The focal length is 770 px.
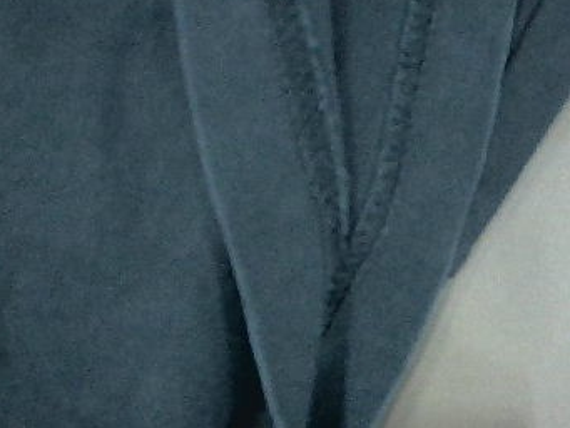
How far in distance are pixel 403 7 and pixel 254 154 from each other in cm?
4.9

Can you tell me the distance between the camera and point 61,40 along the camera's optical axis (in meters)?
0.180

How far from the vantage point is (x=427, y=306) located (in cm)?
17.0

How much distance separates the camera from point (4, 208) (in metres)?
0.174

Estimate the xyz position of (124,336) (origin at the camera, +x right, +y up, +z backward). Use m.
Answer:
(-0.034, -0.027, -0.171)

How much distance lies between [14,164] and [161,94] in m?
0.035

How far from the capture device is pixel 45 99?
0.583ft

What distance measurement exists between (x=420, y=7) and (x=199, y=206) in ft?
0.224

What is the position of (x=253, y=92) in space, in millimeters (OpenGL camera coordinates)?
(-7, 27, -174)

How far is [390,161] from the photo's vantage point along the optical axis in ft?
0.567

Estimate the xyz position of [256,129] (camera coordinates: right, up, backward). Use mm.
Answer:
(-6, 19, -173)

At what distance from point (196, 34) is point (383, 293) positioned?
0.071m

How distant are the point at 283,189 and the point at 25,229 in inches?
2.21

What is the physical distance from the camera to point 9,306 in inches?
6.76

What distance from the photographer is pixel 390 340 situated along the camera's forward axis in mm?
168

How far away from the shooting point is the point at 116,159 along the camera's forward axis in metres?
0.177

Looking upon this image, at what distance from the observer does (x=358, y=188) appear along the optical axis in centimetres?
17.2
